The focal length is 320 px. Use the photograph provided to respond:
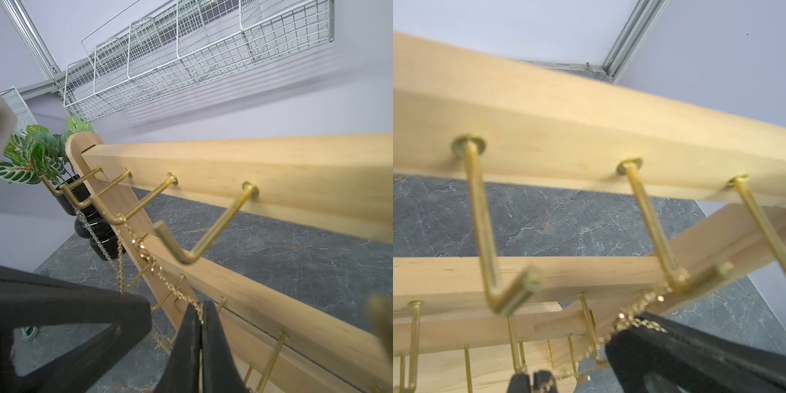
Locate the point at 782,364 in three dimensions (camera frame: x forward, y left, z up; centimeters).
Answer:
(10.3, -5.4, -4.6)

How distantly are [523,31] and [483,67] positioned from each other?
0.581 m

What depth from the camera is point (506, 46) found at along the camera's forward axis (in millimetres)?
572

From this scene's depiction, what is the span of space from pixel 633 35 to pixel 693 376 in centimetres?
71.7

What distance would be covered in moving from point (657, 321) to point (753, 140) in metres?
0.057

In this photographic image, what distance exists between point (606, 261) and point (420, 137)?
12.6 cm

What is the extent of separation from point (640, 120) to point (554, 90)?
0.072ft

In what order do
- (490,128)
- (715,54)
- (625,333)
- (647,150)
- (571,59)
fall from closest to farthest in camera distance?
(490,128)
(647,150)
(625,333)
(715,54)
(571,59)

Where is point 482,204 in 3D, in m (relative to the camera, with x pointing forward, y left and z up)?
(0.059, 0.021, -0.001)

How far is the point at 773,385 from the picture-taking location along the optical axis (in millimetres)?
94

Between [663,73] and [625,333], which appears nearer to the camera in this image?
[625,333]

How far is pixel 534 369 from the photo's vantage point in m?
0.270

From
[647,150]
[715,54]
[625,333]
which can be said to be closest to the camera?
[647,150]

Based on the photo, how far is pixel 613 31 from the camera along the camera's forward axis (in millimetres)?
699

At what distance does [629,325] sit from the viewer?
104 mm

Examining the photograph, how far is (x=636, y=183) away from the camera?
8.2cm

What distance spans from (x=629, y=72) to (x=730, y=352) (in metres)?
0.715

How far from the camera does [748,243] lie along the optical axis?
168 millimetres

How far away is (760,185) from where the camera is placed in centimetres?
11.4

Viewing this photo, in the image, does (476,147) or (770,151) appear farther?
(770,151)

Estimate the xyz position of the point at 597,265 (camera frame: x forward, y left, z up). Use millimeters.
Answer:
(165, -3, -33)

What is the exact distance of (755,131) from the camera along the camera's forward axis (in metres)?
0.103

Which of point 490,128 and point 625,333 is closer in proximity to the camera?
point 490,128
